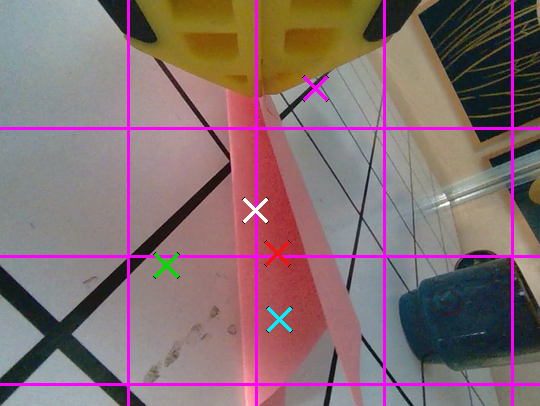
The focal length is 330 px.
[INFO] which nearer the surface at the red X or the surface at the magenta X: the surface at the red X
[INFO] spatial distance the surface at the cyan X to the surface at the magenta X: 229mm
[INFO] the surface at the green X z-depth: 106mm
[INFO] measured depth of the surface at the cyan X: 132mm
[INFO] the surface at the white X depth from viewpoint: 147mm
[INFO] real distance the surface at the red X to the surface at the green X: 53mm
